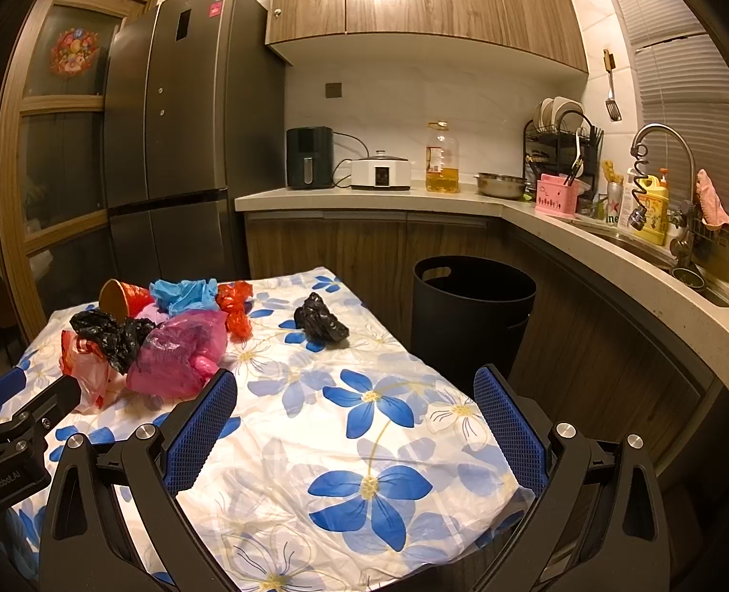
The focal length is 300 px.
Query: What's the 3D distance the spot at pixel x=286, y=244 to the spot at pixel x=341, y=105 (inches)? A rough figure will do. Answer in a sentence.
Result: The direct distance between the spot at pixel x=286, y=244 and the spot at pixel x=341, y=105 works out to 34in.
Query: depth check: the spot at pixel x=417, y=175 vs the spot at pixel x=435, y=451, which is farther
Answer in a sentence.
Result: Checking the spot at pixel x=417, y=175 against the spot at pixel x=435, y=451, the farther from the camera turns out to be the spot at pixel x=417, y=175.
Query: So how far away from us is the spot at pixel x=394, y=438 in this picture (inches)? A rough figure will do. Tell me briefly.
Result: The spot at pixel x=394, y=438 is at a depth of 10in.
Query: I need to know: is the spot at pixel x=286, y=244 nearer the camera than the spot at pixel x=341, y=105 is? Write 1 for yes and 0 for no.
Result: 1
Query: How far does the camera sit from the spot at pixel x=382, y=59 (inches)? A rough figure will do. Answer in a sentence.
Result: Measured from the camera, the spot at pixel x=382, y=59 is 46in away.
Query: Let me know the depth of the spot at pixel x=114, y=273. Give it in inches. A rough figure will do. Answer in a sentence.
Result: The z-distance from the camera to the spot at pixel x=114, y=273 is 42in.
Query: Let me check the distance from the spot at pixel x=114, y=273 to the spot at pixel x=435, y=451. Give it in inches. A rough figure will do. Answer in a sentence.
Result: The spot at pixel x=114, y=273 and the spot at pixel x=435, y=451 sit about 63in from each other.
